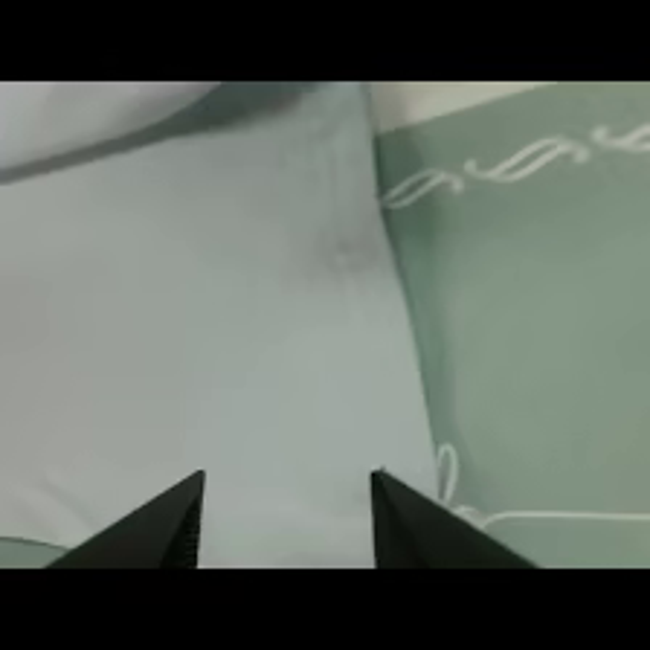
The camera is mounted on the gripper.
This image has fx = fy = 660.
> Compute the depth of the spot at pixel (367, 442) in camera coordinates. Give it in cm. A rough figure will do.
approx. 27 centimetres
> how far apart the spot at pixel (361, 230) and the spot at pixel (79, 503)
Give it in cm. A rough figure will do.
approx. 24 centimetres
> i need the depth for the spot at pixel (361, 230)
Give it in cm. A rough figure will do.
approx. 24 centimetres
